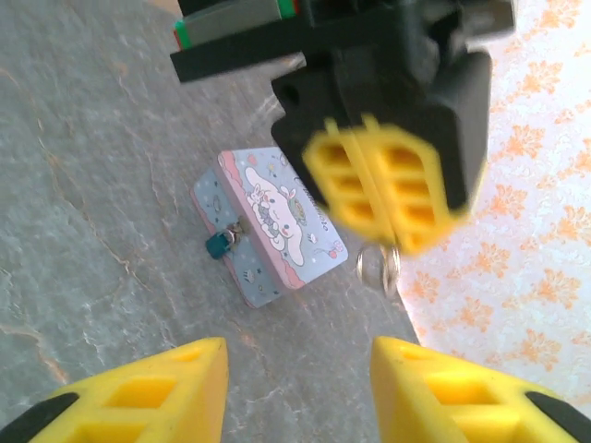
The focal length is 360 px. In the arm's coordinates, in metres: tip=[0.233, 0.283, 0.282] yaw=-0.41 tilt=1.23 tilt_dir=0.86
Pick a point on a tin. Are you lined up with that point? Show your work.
Tin: pixel (277, 217)
Going straight down, the gripper lands: below the image
Gap right in the image ~ 0.129 m
Gap up in the image ~ 0.227 m
Image right, in the arm's axes = (cos(yaw), sin(yaw)) = (cos(-0.41), sin(-0.41)) = (0.917, -0.399)
Image up, in the arm's axes = (-sin(yaw), cos(yaw)) = (0.399, 0.917)
Move = gap right * image right + gap up * image up = 0.129 * (0.917, -0.399) + 0.227 * (0.399, 0.917) = (0.209, 0.157) m
Target = tip + move = (0.233, 0.283) + (0.209, 0.157) = (0.442, 0.440) m
Distance to move = sqrt(0.209**2 + 0.157**2) = 0.261 m
Lined up (within 0.02 m)? 0.261 >= 0.02, so no
